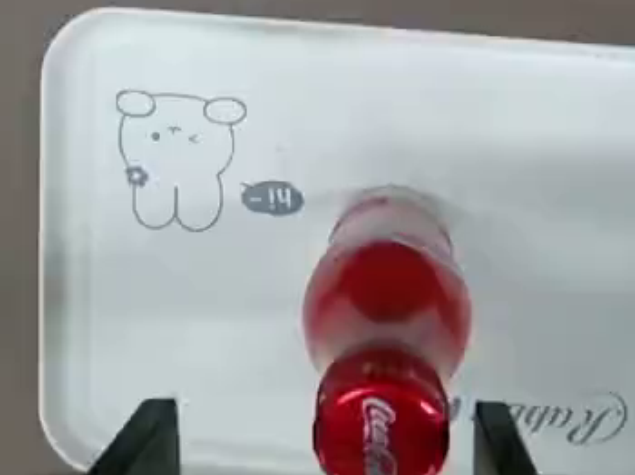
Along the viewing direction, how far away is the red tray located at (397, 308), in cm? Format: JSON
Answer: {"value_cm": null}
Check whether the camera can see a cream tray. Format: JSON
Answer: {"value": true}
